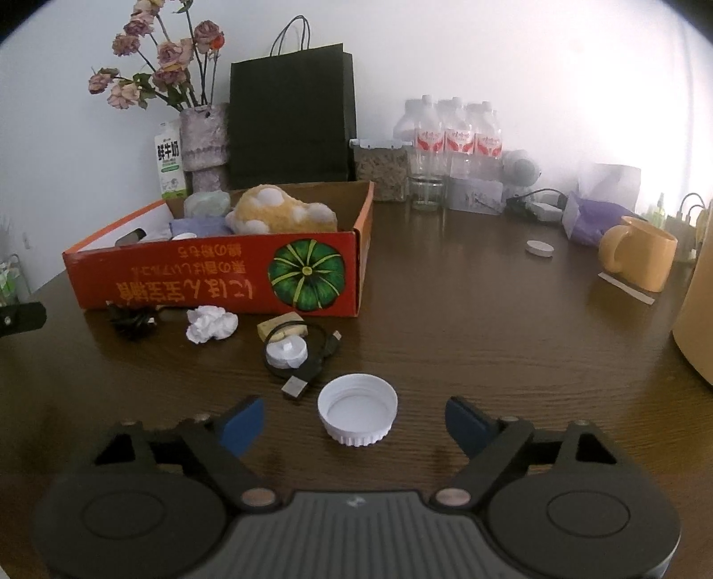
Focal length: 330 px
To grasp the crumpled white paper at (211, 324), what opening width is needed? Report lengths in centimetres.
2.6 centimetres.
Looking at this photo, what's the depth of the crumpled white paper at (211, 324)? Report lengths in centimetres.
23.4 centimetres.
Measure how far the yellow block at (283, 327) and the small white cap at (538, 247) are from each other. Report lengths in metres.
0.353 metres.
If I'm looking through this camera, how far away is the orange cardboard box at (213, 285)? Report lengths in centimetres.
25.7 centimetres.
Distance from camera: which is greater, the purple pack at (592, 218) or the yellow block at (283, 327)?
The purple pack.
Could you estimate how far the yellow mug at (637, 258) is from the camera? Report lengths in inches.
12.3 inches.
